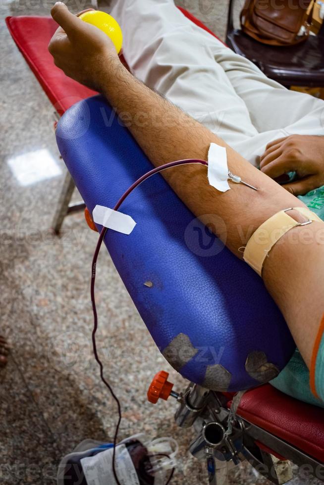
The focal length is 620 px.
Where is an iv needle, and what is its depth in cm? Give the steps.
Pixel: (239, 180)
Endpoints: (228, 174), (256, 190)
Apparent size = √((256 - 228)² + (190 - 174)²) = 32 px
Actual size ≈ 3.8 cm
Depth = focal length · actual size / apparent size = 620 · 3.8 / 32 = 73.6 cm
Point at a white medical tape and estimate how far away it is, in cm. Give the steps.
Pixel: (218, 168)
Endpoints: (215, 143), (221, 191)
Apparent size = √((221 - 215)² + (191 - 143)²) = 48 px
Actual size ≈ 5.8 cm
Depth = focal length · actual size / apparent size = 620 · 5.8 / 48 = 74.9 cm
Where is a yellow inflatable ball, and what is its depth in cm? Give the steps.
Pixel: (105, 25)
Endpoints: (88, 11), (122, 41)
Apparent size = √((122 - 88)² + (41 - 11)²) = 45 px
Actual size ≈ 7.0 cm
Depth = focal length · actual size / apparent size = 620 · 7.0 / 45 = 96.4 cm
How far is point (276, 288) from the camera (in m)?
0.682
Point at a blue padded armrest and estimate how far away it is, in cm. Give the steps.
Pixel: (175, 262)
Endpoints: (68, 110), (258, 383)
Apparent size = √((258 - 68)² + (383 - 110)²) = 333 px
Actual size ≈ 37.7 cm
Depth = focal length · actual size / apparent size = 620 · 37.7 / 333 = 70.2 cm
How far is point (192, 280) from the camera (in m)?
0.698
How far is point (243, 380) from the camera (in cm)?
65.8
